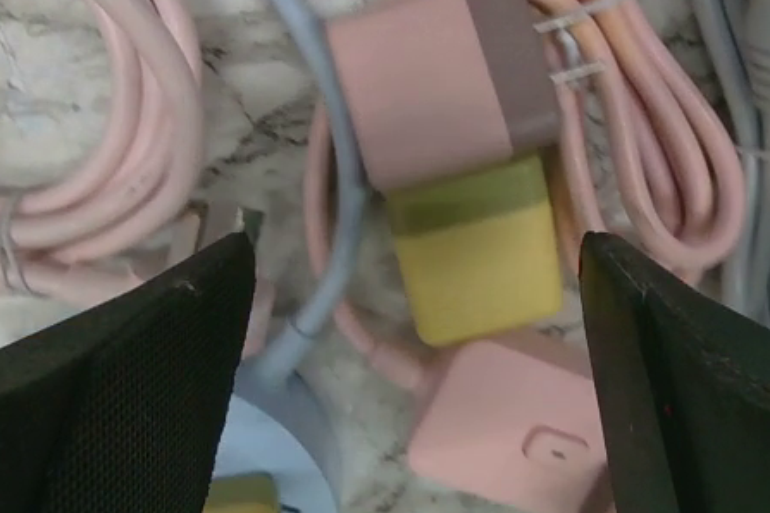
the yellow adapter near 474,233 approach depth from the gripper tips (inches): 0.9
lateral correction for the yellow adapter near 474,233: right
